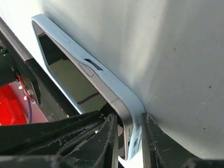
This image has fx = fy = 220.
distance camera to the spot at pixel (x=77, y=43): 185 mm
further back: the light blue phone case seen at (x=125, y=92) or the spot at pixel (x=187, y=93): the light blue phone case seen at (x=125, y=92)
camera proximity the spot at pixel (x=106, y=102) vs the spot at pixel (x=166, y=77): the spot at pixel (x=166, y=77)
